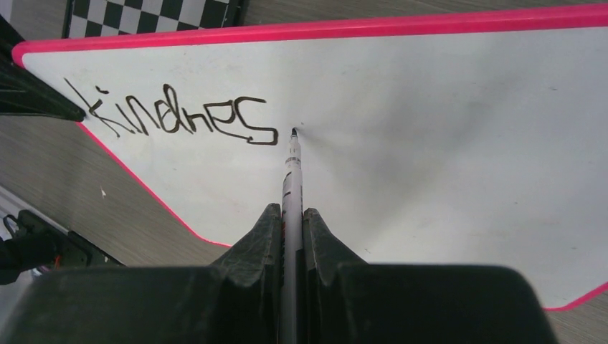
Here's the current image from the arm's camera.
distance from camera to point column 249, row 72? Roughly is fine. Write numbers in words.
sixteen centimetres

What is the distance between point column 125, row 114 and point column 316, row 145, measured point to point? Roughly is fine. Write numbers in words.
fifteen centimetres

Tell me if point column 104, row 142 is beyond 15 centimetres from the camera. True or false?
true

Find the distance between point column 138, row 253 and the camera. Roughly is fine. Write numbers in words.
fifty-two centimetres

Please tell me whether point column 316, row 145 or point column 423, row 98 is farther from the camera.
point column 316, row 145

